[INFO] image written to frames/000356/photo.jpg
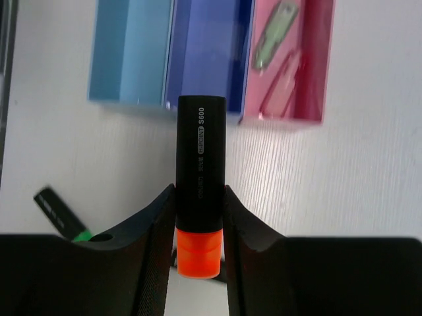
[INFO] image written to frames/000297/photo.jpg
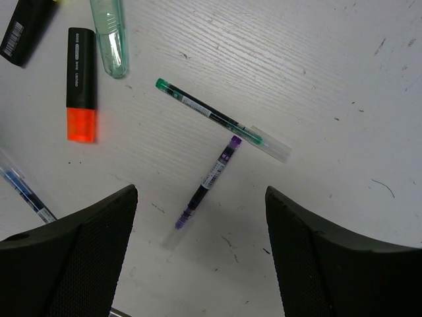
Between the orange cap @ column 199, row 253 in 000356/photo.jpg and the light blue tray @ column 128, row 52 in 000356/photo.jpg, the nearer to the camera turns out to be the orange cap.
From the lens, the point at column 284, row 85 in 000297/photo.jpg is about 0.235 metres away.
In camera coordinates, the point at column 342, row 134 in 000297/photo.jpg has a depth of 0.238 metres.
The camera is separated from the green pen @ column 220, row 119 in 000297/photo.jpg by 0.241 metres.
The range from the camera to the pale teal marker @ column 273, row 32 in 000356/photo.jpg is 0.292 metres.
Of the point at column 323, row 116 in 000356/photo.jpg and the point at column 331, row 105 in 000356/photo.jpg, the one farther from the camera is the point at column 331, row 105 in 000356/photo.jpg.
